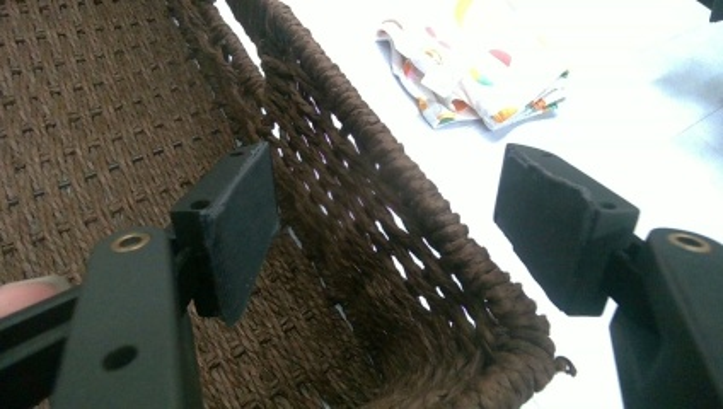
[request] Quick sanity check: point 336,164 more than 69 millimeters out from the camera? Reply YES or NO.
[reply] YES.
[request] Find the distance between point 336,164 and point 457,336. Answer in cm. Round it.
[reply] 7 centimeters.
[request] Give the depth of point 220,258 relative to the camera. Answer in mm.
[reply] 78 millimeters.
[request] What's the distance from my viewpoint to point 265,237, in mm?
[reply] 102 millimeters.
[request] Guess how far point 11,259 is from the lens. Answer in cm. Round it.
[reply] 18 centimeters.
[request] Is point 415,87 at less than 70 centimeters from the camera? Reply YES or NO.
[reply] YES.
